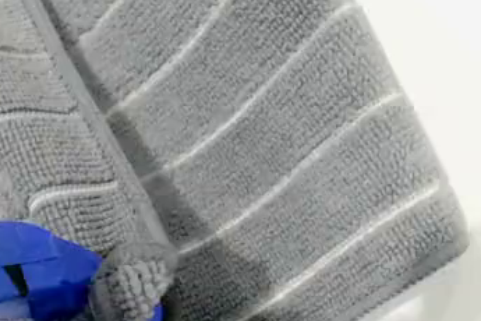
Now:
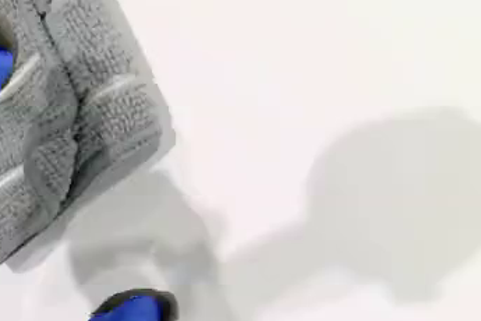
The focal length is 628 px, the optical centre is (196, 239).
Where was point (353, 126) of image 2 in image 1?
out of view
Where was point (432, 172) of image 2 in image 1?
out of view
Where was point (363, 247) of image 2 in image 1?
out of view
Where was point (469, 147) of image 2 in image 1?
out of view
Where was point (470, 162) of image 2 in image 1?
out of view
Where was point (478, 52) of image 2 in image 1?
out of view
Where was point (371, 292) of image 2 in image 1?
out of view
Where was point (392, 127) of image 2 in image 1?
out of view
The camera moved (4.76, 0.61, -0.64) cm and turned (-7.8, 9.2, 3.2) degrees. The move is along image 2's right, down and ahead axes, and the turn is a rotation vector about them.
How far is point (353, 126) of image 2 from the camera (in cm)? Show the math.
In image 1: out of view, so can't triangulate
Estimated depth ≈ 16.3 cm
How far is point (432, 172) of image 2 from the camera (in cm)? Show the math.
In image 1: out of view, so can't triangulate
Estimated depth ≈ 15.8 cm
